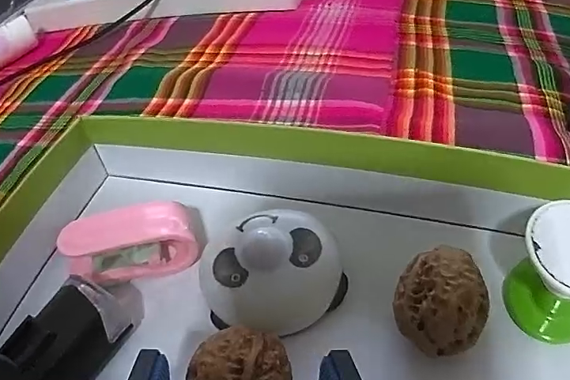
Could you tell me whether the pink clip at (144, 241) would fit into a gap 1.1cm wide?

No

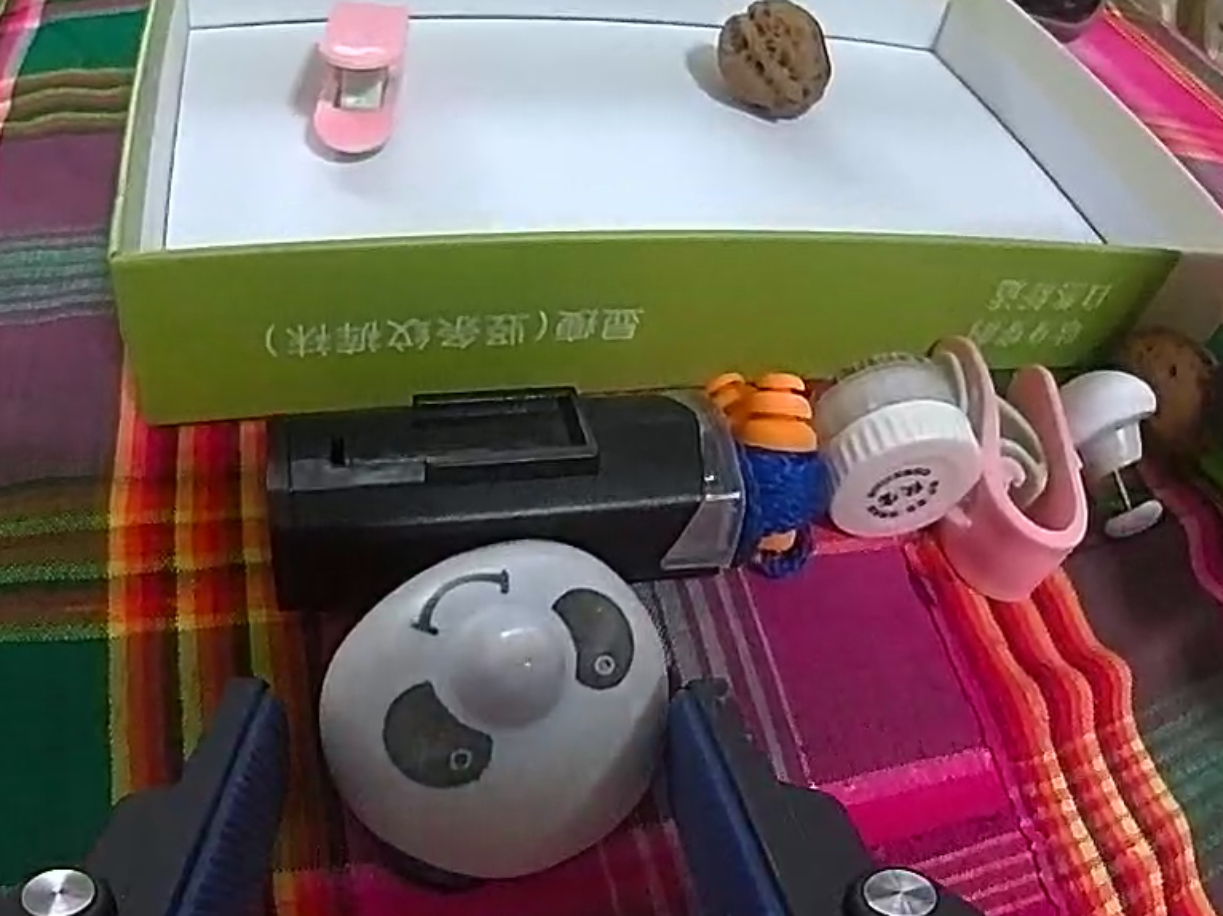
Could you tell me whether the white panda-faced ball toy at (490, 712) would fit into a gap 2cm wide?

No

